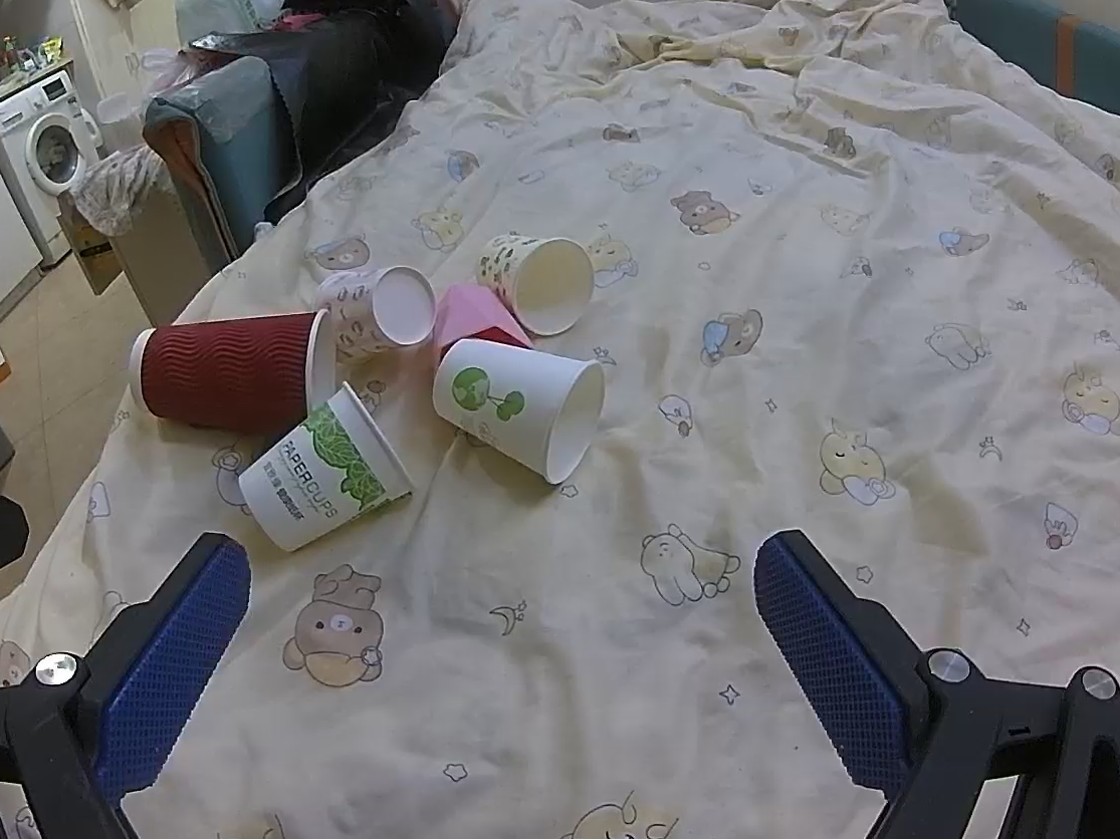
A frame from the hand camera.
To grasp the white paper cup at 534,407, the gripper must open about 6 centimeters.
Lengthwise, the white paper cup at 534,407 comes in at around 10 centimeters.
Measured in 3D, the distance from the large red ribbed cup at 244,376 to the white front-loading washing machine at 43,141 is 281 centimeters.
